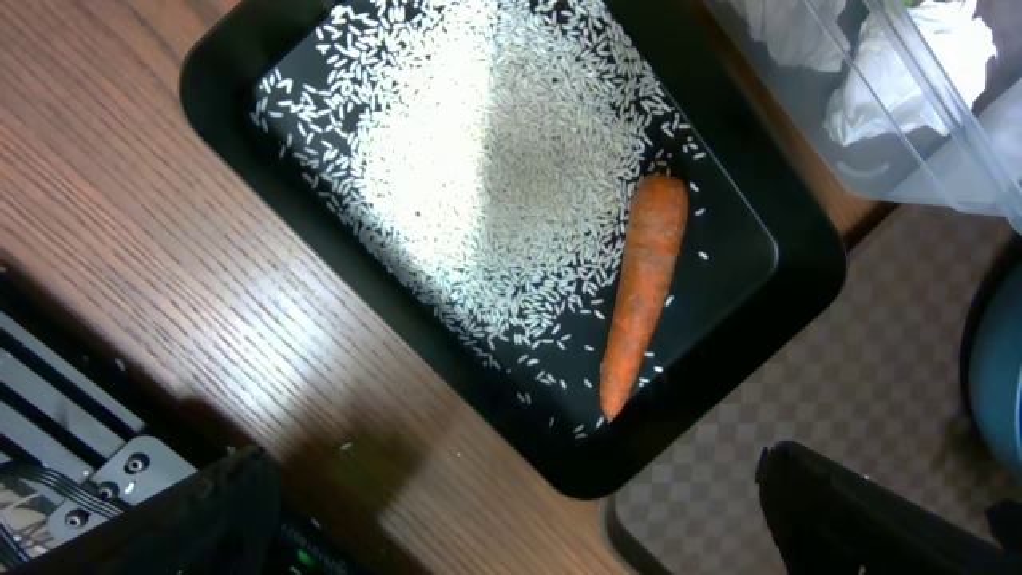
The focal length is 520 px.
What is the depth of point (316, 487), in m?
0.284
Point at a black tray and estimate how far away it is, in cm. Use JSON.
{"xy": [754, 293], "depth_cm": 29.1}
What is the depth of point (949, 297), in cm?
31.0
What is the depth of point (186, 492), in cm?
7.3
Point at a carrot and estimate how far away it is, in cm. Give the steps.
Location: (658, 218)
Edge pixels: (622, 407), (665, 176)
Span in pixels = sqrt((665 - 622)^2 + (407 - 176)^2) = 235 px
Real span ≈ 12.2 cm
Distance = focal length * real span / span in pixels = 520 * 12.2 / 235 = 27.0 cm
